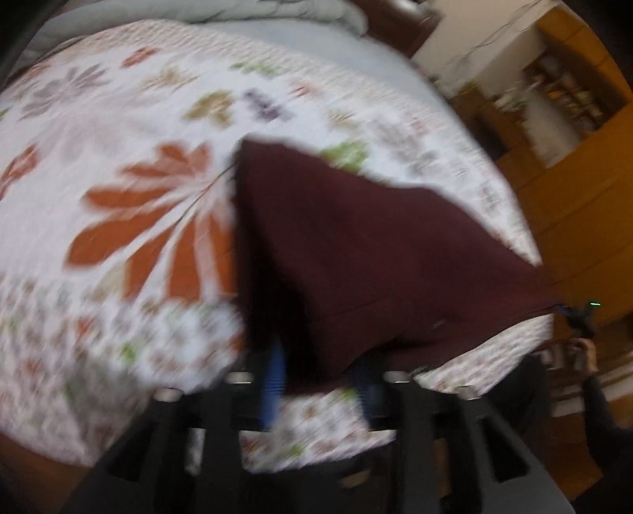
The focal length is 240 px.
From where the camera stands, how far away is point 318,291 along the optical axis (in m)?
0.148

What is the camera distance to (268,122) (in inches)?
9.51

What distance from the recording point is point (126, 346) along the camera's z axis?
0.100m

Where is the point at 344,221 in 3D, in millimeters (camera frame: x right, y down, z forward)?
(23, -36, 184)

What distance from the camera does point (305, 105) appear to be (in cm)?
30.6

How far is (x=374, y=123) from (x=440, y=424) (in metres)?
0.447

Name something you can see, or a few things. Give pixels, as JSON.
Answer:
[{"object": "dark maroon fabric pants", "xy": [388, 253]}]

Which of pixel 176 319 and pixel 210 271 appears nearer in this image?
pixel 176 319

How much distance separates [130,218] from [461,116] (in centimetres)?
260.6

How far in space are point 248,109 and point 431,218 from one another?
0.252 m

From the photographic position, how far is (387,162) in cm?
32.1

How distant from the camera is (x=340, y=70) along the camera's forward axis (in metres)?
0.467

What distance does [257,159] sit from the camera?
7.03 inches

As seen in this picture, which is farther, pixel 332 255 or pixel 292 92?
pixel 292 92

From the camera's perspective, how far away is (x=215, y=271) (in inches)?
5.64

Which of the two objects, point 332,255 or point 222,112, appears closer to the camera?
point 332,255

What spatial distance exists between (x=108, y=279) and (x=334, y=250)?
153 mm

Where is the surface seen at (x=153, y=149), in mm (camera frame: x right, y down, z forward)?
(-139, -102, 153)
